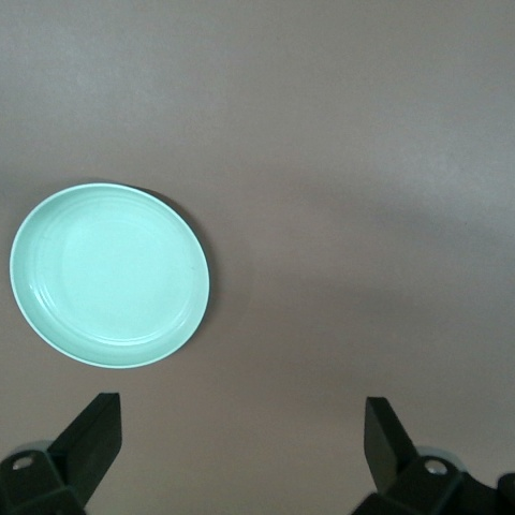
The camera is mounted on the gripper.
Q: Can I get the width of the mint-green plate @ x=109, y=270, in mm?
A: 197
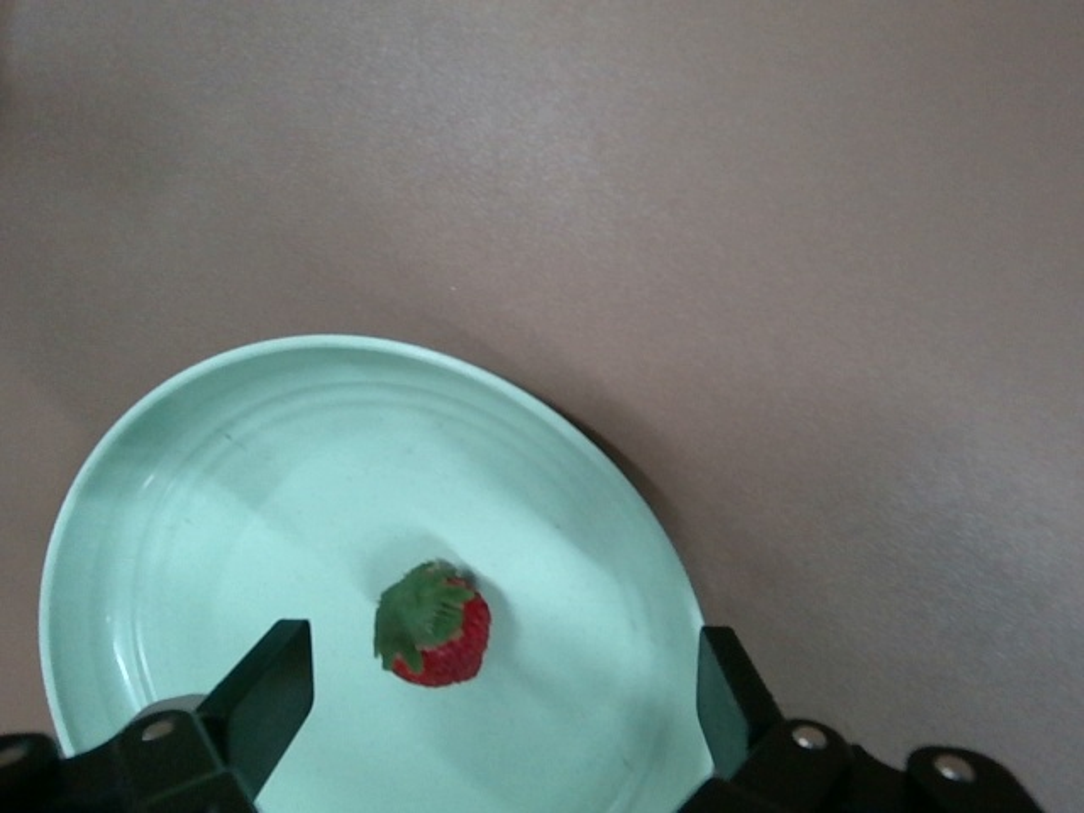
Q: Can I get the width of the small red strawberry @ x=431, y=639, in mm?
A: 33
